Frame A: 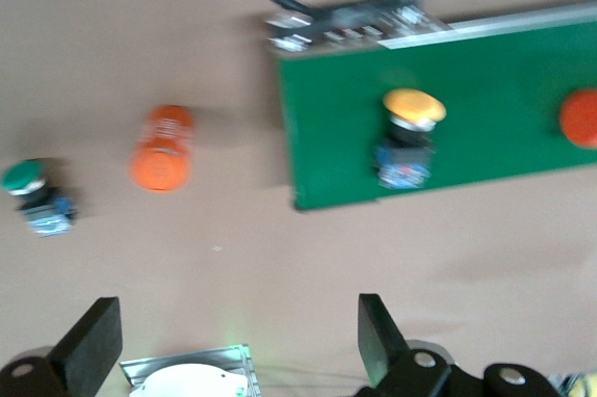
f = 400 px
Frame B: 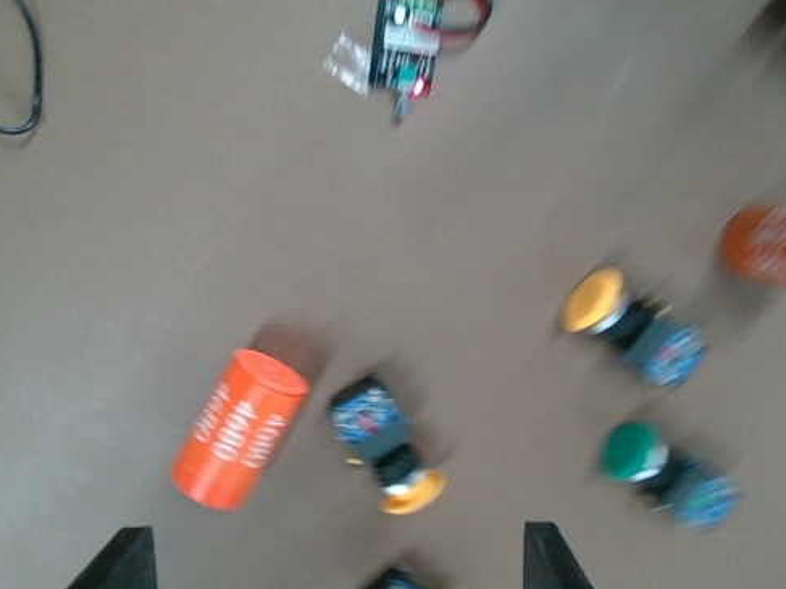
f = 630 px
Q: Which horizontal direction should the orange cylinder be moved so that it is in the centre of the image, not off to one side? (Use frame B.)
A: right
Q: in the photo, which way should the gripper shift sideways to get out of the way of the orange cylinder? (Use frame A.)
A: right
